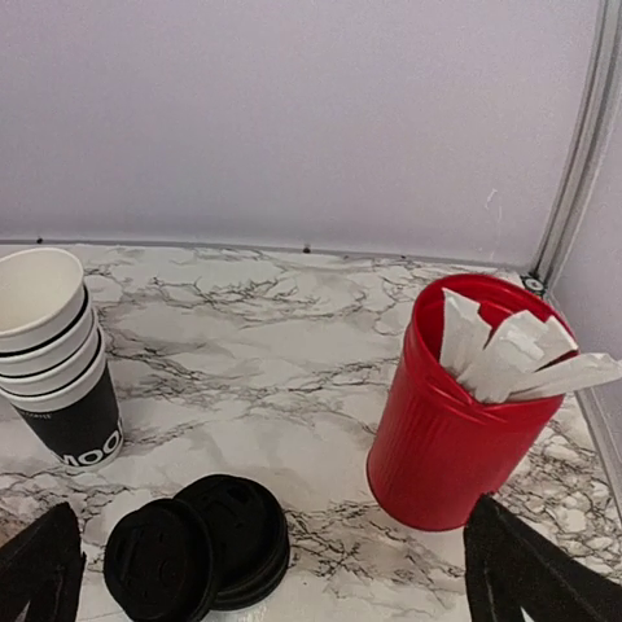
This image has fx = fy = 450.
(1) To push the red cup located at <445, 450> aside, should the gripper travel along the right or left part of the frame?
Solution: Right.
(2) If x-coordinates increased from the right edge toward the left edge, would the red cup located at <445, 450> have a higher x-coordinate than the lid located at <160, 575>?
Solution: No.
(3) With col = int(2 * x / width), which index would the lid located at <160, 575> get, column 1 or column 0?
Solution: Column 0.
